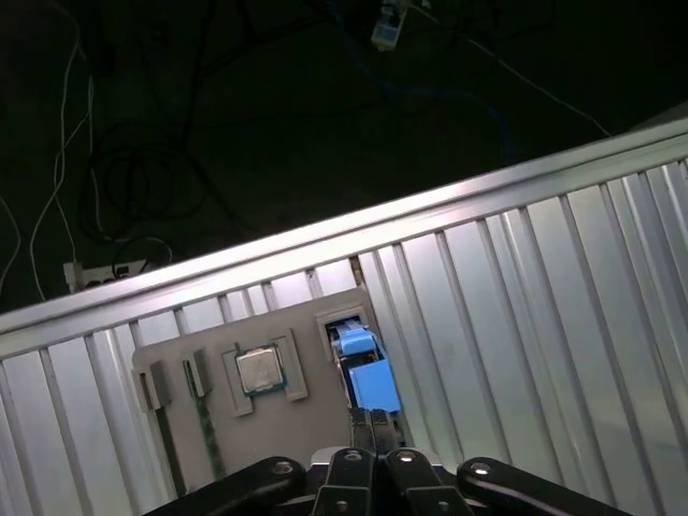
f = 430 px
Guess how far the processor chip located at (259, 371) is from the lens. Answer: In this image, the depth of the processor chip located at (259, 371) is roughly 347 mm.
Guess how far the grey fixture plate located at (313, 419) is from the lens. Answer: In this image, the depth of the grey fixture plate located at (313, 419) is roughly 358 mm.
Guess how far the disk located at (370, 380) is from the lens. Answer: In this image, the depth of the disk located at (370, 380) is roughly 213 mm.
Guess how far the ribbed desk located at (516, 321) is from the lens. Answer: In this image, the depth of the ribbed desk located at (516, 321) is roughly 377 mm.
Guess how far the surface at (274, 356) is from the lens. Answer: In this image, the depth of the surface at (274, 356) is roughly 349 mm.
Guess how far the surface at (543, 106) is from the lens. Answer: In this image, the depth of the surface at (543, 106) is roughly 1229 mm.
